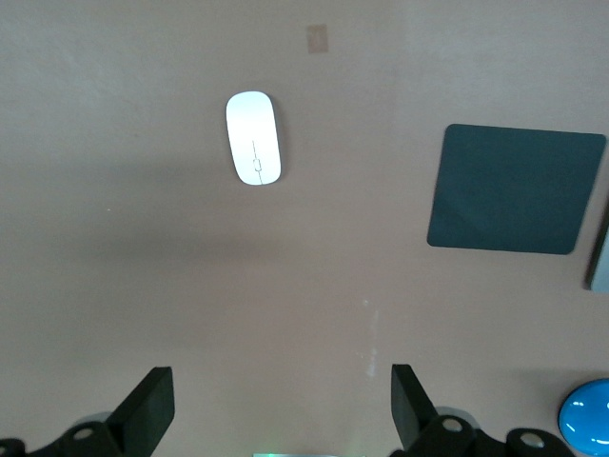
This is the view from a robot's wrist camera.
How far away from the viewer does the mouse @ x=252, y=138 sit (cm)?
approximately 45.4 cm
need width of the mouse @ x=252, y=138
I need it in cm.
approximately 6.2 cm
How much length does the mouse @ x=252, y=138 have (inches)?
approximately 4.5 in
